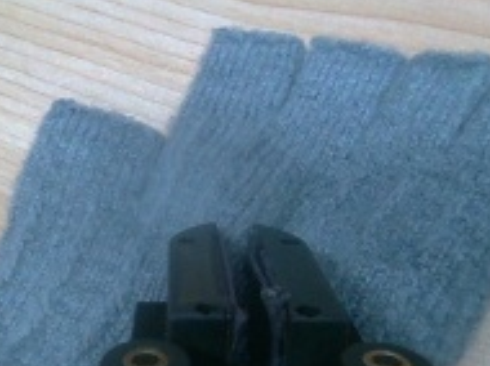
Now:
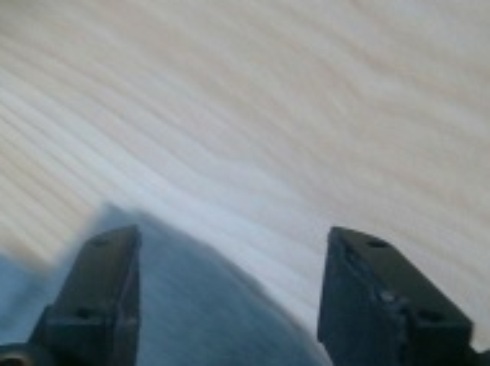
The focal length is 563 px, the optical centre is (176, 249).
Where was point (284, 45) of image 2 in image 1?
out of view
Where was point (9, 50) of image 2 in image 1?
out of view
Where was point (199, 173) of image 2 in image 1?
out of view
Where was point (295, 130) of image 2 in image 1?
out of view
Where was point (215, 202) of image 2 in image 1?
[301, 6]
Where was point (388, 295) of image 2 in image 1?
on the gripper
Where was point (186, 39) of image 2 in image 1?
out of view
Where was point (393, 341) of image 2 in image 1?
on the gripper
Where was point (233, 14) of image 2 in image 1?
out of view
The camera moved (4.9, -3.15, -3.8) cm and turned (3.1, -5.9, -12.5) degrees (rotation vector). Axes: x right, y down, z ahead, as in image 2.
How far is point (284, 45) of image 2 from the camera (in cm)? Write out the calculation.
In image 1: out of view, so can't triangulate
Depth by eye: about 22.1 cm
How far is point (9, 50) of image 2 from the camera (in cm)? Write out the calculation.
In image 1: out of view, so can't triangulate
Depth by eye: about 24.3 cm
